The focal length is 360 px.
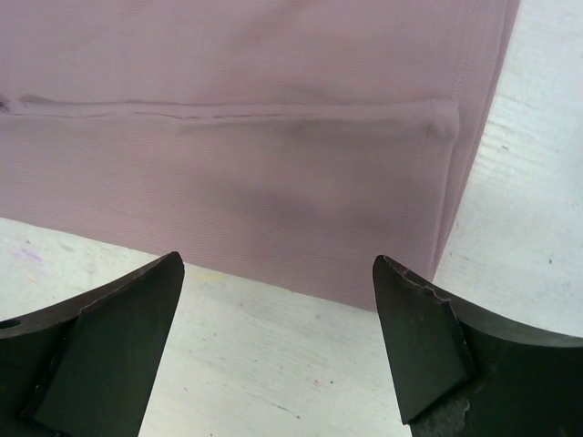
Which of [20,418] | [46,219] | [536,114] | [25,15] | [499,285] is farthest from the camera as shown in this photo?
[46,219]

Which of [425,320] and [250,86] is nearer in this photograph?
[425,320]

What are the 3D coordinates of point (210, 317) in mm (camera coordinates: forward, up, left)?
(256, -67, 58)

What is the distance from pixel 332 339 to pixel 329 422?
0.224ft

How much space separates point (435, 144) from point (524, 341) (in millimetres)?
154

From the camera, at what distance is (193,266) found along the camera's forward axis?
25.0cm

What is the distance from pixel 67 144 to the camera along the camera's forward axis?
24.9cm

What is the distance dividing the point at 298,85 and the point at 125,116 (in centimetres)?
11.8

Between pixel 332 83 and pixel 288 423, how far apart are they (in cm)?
23.8

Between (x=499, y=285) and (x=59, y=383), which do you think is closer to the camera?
(x=59, y=383)

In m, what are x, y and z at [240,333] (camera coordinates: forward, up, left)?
(0.254, -0.078, 0.036)

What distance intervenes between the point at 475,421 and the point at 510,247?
15.7cm

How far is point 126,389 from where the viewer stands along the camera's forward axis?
100 mm

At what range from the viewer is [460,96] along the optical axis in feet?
0.615

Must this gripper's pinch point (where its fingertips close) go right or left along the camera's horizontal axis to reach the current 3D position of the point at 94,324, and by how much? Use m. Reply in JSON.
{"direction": "left", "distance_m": 0.040}

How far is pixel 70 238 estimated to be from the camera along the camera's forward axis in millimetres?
270

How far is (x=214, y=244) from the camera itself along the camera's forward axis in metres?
0.242

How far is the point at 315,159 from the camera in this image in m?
0.213

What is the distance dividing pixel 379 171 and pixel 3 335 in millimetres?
182

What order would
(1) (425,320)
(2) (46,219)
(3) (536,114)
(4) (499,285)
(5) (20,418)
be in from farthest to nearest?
(2) (46,219), (4) (499,285), (3) (536,114), (1) (425,320), (5) (20,418)

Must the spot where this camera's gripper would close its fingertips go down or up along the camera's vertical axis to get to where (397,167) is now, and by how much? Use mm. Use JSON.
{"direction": "up", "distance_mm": 49}

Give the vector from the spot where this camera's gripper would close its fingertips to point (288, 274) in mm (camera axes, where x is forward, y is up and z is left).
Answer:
(85, -17, -4)

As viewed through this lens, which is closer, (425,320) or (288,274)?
(425,320)

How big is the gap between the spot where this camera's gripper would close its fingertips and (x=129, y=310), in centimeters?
6.3

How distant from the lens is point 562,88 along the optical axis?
0.177m

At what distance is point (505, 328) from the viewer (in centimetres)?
7.4

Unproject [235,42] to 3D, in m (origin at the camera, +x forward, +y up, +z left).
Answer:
(0.207, 0.106, 0.033)
